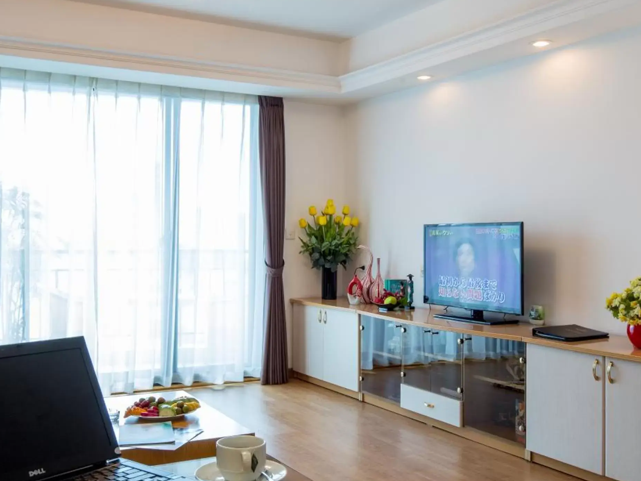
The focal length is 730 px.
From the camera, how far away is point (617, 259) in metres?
4.09

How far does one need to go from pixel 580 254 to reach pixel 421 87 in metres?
1.97

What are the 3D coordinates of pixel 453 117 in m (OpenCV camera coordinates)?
(0.97, -0.89, 5.31)

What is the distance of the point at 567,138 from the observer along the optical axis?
14.5 feet

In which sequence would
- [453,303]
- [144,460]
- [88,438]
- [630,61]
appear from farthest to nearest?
[453,303] > [630,61] > [144,460] > [88,438]

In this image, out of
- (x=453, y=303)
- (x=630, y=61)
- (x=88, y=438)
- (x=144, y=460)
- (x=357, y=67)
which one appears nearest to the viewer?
(x=88, y=438)

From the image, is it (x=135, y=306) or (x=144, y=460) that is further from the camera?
(x=135, y=306)

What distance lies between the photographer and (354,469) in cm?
379

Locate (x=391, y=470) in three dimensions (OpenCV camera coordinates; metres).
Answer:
(0.38, 1.21, 3.78)

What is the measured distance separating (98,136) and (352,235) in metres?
2.22

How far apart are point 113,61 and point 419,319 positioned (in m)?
2.78

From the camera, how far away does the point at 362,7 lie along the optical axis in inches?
200

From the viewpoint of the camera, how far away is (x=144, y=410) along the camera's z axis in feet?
10.2

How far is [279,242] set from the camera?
6188mm

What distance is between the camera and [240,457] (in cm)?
132

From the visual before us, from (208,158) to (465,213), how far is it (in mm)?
2169

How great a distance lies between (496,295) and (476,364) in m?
0.48

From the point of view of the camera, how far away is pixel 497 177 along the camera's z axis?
4930 millimetres

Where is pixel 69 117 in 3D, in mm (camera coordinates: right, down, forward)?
(-1869, -911, 5486)

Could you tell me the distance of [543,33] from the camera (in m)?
4.13

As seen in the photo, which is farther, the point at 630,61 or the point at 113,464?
the point at 630,61

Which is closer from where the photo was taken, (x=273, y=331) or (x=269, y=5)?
(x=269, y=5)

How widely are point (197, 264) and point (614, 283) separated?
3.24 m
